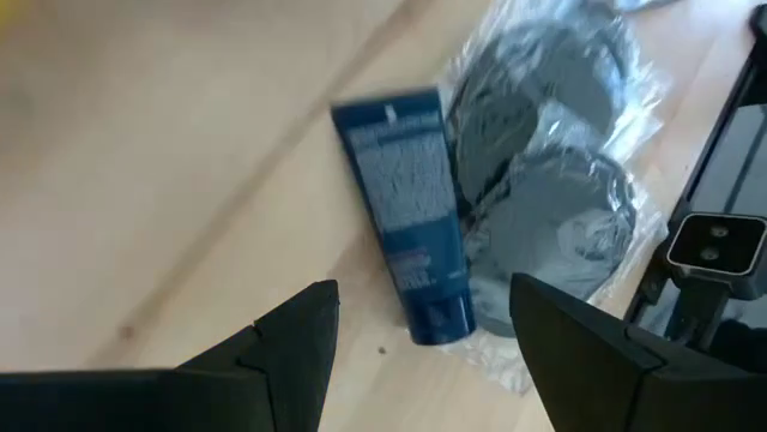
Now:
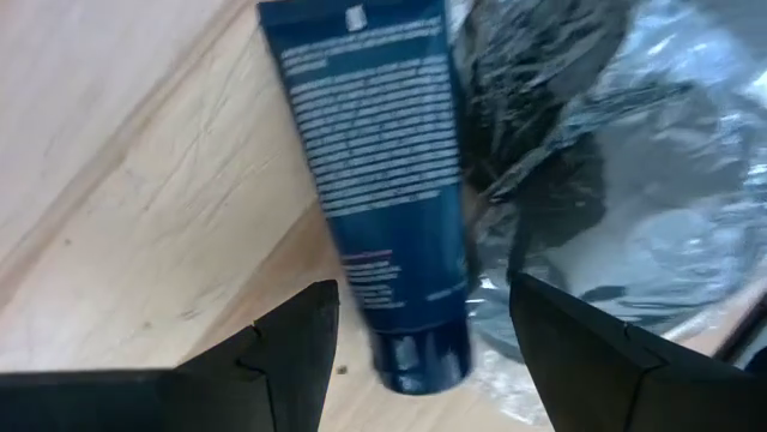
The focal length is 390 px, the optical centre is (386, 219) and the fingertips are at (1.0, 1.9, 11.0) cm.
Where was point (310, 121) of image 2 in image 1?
[369, 173]
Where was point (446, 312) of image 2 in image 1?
[459, 286]
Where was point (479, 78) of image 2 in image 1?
[460, 148]
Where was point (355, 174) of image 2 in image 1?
[399, 203]
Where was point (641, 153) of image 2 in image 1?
[553, 184]
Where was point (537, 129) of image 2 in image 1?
[496, 174]
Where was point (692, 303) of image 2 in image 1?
[595, 278]
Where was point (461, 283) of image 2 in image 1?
[464, 269]
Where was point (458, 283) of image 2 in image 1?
[463, 268]
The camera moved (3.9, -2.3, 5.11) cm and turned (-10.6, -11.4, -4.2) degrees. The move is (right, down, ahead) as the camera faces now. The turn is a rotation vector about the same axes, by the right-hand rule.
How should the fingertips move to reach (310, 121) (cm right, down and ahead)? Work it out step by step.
Same point in image 1: (369, 173)
Lens distortion: small
Without the rotation = (369, 173) rotated by (10.6, 11.4, 4.2) degrees = (455, 98)
Shift in x = 455 - 310 = 145 px
Pixels from centre = 455 - 386 = 69 px
Depth = (focal length × move right - pixels from centre × move ahead) / shift = (390 × 3.9 - 69 × 5.11) / 145 = (1521 - 352.59) / 145 = 1168.41 / 145 = 8.1 cm
Right of the camera = (x - centre x) × depth / focal length = (310 - 386) × 8.1 / 390 = -1.6 cm
Down from the camera = (y - centre y) × depth / focal length = (121 - 219) × 8.1 / 390 = -2.0 cm
Offset = (right, down, depth) - fingertips = (-1.6, -2.0, 8.1) - (1.0, 1.9, 11.0) = (-2.6, -3.9, -2.9) cm
Is that point where the fingertips would close? no
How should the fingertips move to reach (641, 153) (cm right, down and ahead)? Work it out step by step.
Same point in image 1: (553, 184)
Lens distortion: small
Without the rotation = (553, 184) rotated by (10.6, 11.4, 4.2) degrees = (668, 118)
Shift in y = 118 - 153 = -35 px
Pixels from centre = 118 - 219 = -101 px
Depth = (focal length × move down - pixels from centre × move ahead) / shift = (390 × (-2.3) - (-101) × 5.11) / (-35) = (-897 - (-516.11)) / (-35) = -380.89 / (-35) = 10.9 cm
Right of the camera = (x - centre x) × depth / focal length = (641 - 386) × 10.9 / 390 = 7.1 cm
Down from the camera = (y - centre y) × depth / focal length = (153 - 219) × 10.9 / 390 = -1.8 cm
Offset = (right, down, depth) - fingertips = (7.1, -1.8, 10.9) - (1.0, 1.9, 11.0) = (6.1, -3.7, -0.1) cm
Is that point where the fingertips would close? no
